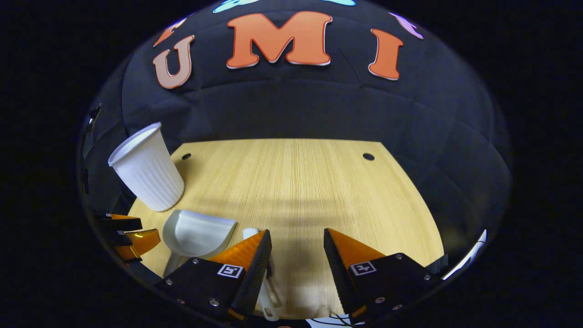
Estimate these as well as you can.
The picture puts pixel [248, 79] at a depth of forty-two centimetres.
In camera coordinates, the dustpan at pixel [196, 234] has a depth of twenty-six centimetres.
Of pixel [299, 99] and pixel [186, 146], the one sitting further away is pixel [186, 146].
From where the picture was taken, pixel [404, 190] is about thirty-eight centimetres away.
